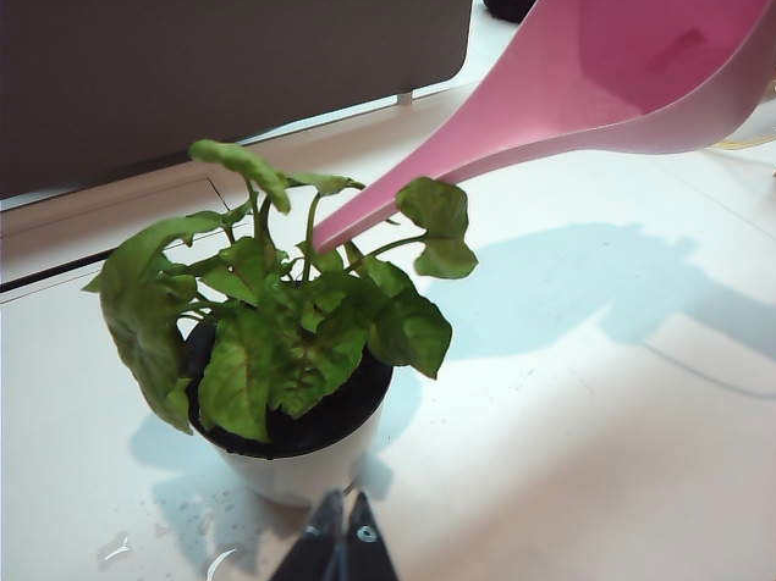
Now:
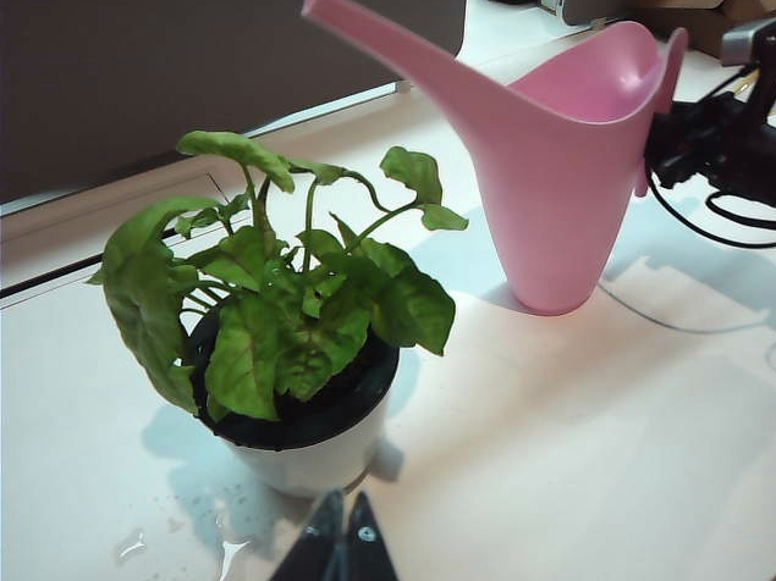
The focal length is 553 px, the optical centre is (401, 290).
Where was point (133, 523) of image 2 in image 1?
[119, 527]
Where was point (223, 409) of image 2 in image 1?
[214, 423]
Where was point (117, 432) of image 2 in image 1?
[106, 435]
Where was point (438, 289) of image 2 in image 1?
[435, 313]
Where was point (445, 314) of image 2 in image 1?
[441, 337]
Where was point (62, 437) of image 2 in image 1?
[51, 438]
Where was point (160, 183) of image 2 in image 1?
[159, 185]
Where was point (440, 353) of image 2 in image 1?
[434, 376]
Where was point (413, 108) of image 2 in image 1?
[414, 119]
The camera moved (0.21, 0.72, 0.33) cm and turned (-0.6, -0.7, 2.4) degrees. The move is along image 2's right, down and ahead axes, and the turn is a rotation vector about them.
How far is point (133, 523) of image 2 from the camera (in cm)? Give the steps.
Same point in image 1: (119, 527)
Lens distortion: small
With the camera's turn undone = (119, 527) rotated by (0.6, 0.7, -2.4) degrees = (139, 530)
Disparity in y = 530 − 523 = 7 px, too small to triangulate
Depth by eye ≈ 40.0 cm
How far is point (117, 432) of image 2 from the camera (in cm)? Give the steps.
Same point in image 1: (106, 435)
Lens distortion: small
With the camera's turn undone = (106, 435) rotated by (0.6, 0.7, -2.4) degrees = (122, 440)
Disparity in y = 440 − 432 = 8 px, too small to triangulate
Depth by eye ≈ 45.0 cm
